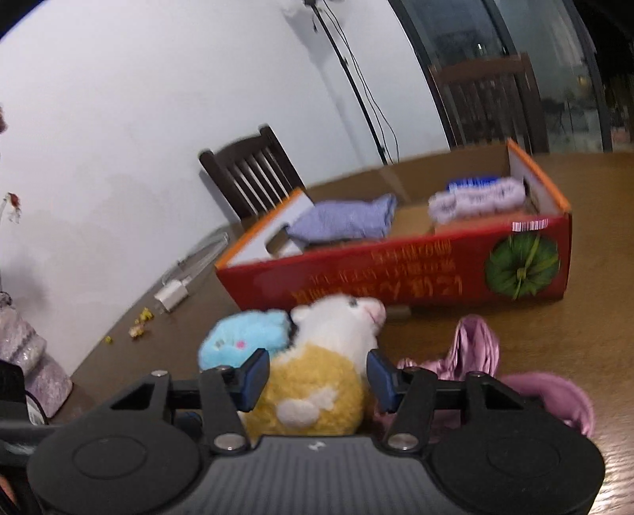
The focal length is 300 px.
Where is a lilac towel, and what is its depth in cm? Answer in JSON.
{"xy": [345, 222], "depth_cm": 36.6}
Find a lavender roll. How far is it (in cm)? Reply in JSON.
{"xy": [476, 198], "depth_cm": 24.2}
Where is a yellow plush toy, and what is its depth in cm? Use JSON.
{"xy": [313, 392], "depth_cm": 12.6}
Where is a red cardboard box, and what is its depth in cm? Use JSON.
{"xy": [396, 285], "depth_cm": 21.9}
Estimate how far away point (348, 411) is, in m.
0.127
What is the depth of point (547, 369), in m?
0.134
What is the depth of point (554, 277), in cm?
15.8
